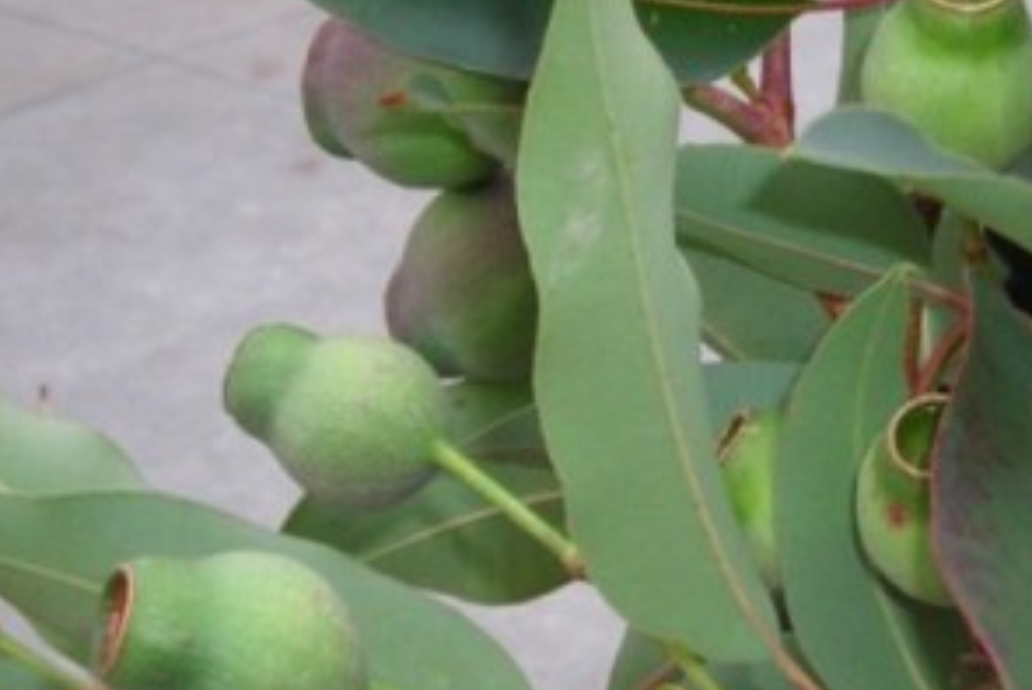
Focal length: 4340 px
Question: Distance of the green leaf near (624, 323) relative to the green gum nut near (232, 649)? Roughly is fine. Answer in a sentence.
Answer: The estimated distance from the green leaf near (624, 323) to the green gum nut near (232, 649) is 6 cm.

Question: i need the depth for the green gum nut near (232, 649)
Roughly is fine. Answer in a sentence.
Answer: From the lens, the green gum nut near (232, 649) is about 55 cm away.

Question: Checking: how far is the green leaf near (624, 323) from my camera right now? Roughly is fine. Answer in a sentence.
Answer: The scene depth at the green leaf near (624, 323) is 55 cm.

